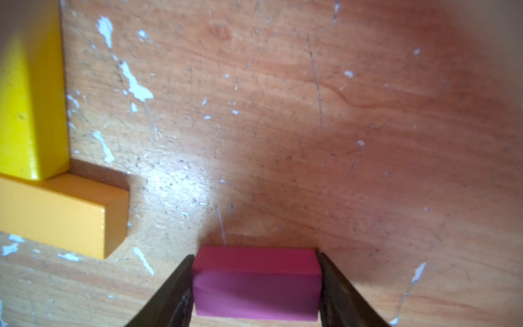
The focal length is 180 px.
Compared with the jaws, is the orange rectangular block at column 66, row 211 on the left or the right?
left

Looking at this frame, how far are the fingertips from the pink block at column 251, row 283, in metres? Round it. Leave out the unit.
0.01

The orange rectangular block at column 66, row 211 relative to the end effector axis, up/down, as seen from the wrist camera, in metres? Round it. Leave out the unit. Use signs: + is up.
0.03

